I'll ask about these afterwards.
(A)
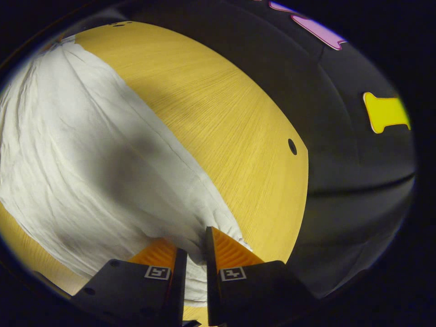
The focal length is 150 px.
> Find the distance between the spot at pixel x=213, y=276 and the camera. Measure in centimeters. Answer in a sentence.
From where the picture was taken, the spot at pixel x=213, y=276 is about 6.3 cm away.
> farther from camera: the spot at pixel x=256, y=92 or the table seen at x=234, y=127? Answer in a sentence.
Of the spot at pixel x=256, y=92 and the table seen at x=234, y=127, the one with the larger depth is the spot at pixel x=256, y=92.
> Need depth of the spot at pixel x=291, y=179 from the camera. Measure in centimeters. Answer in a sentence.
The range from the camera to the spot at pixel x=291, y=179 is 33.4 cm.
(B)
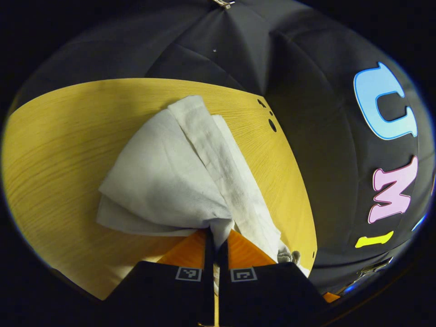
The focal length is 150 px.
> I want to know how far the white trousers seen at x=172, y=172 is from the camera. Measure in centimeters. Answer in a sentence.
The white trousers seen at x=172, y=172 appears at a camera distance of 13.8 cm.
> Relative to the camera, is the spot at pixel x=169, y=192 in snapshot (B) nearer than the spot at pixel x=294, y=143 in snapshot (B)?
Yes.
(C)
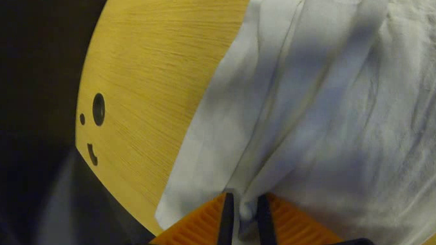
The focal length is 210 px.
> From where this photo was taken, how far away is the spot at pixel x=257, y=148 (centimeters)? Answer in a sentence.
Measured from the camera, the spot at pixel x=257, y=148 is 13.4 cm away.
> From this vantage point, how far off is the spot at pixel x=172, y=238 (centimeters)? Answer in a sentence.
Looking through the camera, the spot at pixel x=172, y=238 is about 8.7 cm away.
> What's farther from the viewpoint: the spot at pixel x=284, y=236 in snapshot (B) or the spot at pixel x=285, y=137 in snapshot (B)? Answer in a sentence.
Comparing how far the spot at pixel x=284, y=236 in snapshot (B) and the spot at pixel x=285, y=137 in snapshot (B) are from the camera, the farther is the spot at pixel x=285, y=137 in snapshot (B).
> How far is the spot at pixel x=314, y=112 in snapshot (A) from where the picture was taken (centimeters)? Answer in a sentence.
The depth of the spot at pixel x=314, y=112 in snapshot (A) is 37.3 cm.
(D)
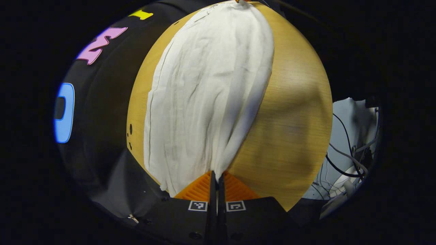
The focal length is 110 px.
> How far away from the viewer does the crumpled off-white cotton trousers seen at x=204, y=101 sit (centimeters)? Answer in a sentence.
The crumpled off-white cotton trousers seen at x=204, y=101 sits 14.5 cm from the camera.
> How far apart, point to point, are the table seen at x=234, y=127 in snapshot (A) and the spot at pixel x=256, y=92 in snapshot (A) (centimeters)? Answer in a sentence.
Measured point to point, the table seen at x=234, y=127 in snapshot (A) and the spot at pixel x=256, y=92 in snapshot (A) are 24.1 cm apart.
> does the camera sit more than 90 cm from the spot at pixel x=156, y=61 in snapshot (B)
No.
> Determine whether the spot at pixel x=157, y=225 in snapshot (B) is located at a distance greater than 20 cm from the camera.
No.
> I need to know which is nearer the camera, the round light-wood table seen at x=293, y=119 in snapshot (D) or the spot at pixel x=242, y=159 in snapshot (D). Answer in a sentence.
Of the round light-wood table seen at x=293, y=119 in snapshot (D) and the spot at pixel x=242, y=159 in snapshot (D), the one in front from the camera's view is the round light-wood table seen at x=293, y=119 in snapshot (D).
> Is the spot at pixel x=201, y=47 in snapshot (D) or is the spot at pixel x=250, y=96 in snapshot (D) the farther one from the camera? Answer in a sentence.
Of the spot at pixel x=201, y=47 in snapshot (D) and the spot at pixel x=250, y=96 in snapshot (D), the one farther from the camera is the spot at pixel x=201, y=47 in snapshot (D).
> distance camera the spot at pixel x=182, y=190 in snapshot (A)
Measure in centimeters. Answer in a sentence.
The distance from the camera to the spot at pixel x=182, y=190 in snapshot (A) is 14.8 cm.
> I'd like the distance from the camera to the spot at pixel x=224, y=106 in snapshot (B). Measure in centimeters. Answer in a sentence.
The camera sees the spot at pixel x=224, y=106 in snapshot (B) at a depth of 25.8 cm.
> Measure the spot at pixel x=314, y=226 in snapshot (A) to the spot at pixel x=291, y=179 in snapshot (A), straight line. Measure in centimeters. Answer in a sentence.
The real-world distance between the spot at pixel x=314, y=226 in snapshot (A) and the spot at pixel x=291, y=179 in snapshot (A) is approximately 41.1 cm.
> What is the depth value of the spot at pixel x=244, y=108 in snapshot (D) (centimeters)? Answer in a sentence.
The spot at pixel x=244, y=108 in snapshot (D) lies at roughly 11.9 cm from the camera.
